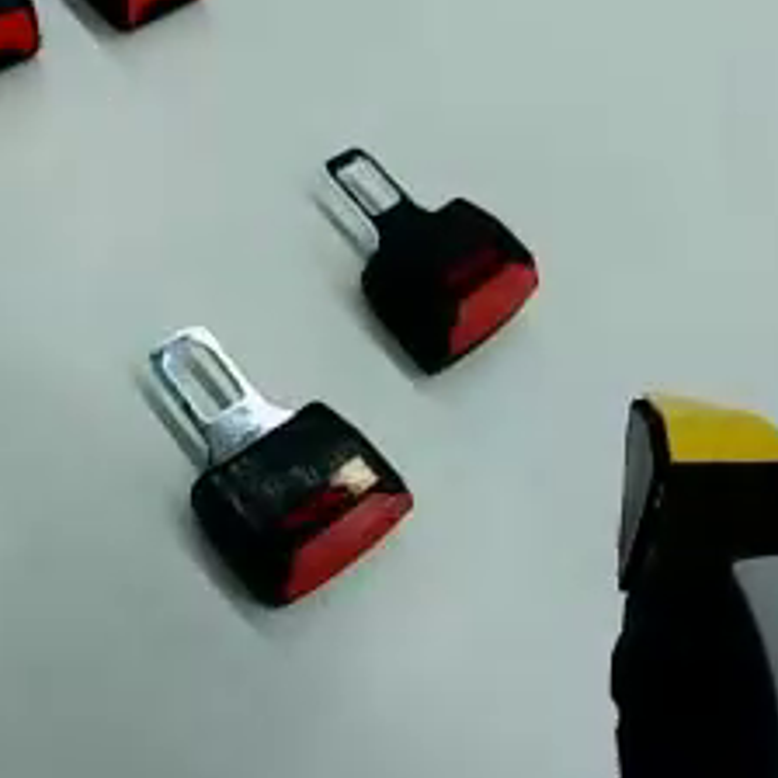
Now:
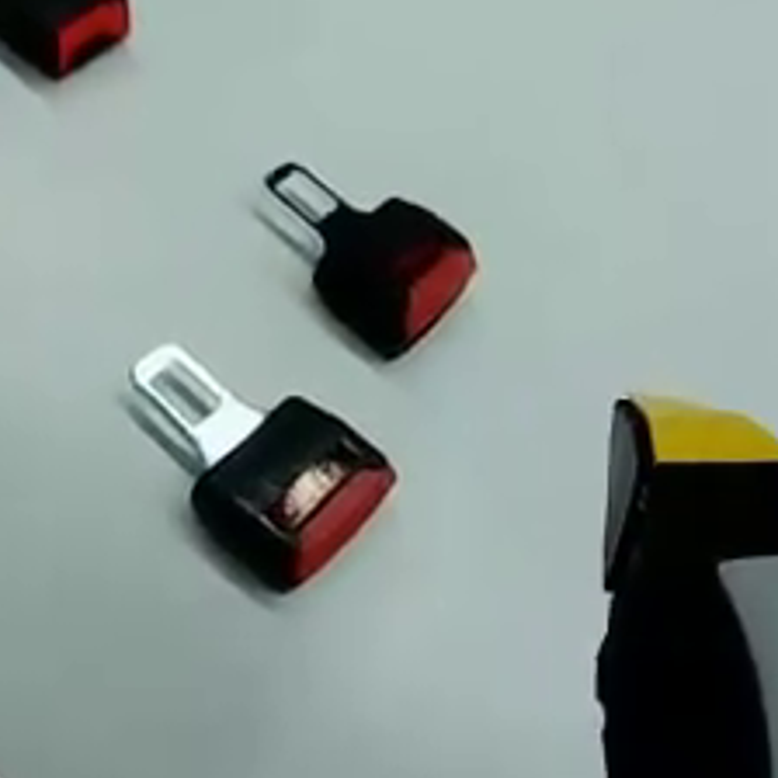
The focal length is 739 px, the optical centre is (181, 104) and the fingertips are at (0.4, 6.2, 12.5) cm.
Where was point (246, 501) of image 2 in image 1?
[247, 508]
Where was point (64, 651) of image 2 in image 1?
[45, 641]
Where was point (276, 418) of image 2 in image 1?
[293, 423]
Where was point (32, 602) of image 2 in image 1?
[20, 584]
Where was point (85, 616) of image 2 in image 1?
[71, 607]
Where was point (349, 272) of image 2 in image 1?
[400, 275]
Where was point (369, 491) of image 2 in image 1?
[382, 513]
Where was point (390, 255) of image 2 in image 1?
[446, 262]
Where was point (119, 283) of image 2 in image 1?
[161, 254]
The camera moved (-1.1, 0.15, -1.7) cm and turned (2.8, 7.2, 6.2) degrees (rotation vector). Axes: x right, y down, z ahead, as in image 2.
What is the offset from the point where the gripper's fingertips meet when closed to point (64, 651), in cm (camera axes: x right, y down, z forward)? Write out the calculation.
In image 1: (45, 641)
Lens distortion: too large to triangulate
Depth by eye: about 17.8 cm
Right of the camera: about -3.6 cm
Down from the camera: about 16.7 cm
From the fingertips = (right, down, depth) - fingertips = (-3.6, 16.7, 17.8) - (0.4, 6.2, 12.5) = (-4.0, 10.5, 5.3) cm
If I closed now, would that point be between the fingertips? no
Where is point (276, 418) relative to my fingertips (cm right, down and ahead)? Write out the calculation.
In image 1: (293, 423)
Lens distortion: too large to triangulate
Depth by eye: about 22.0 cm
Right of the camera: about 3.0 cm
Down from the camera: about 10.0 cm
From the fingertips = (right, down, depth) - fingertips = (3.0, 10.0, 22.0) - (0.4, 6.2, 12.5) = (2.6, 3.8, 9.5) cm
If I closed now, would that point be between the fingertips? no
